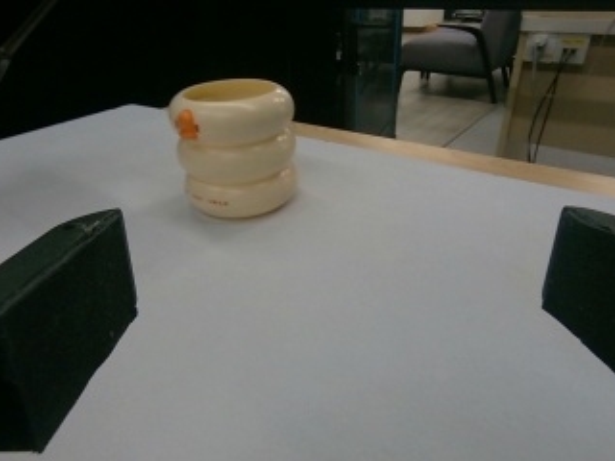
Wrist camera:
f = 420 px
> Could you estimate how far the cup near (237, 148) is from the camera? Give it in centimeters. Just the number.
32.7
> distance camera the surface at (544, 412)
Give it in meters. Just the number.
0.192
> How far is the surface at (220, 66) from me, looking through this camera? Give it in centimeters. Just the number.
153.5
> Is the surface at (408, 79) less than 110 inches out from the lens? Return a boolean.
false
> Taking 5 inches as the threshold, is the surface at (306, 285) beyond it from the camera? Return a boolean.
true
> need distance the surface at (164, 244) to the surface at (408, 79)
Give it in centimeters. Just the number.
404.8
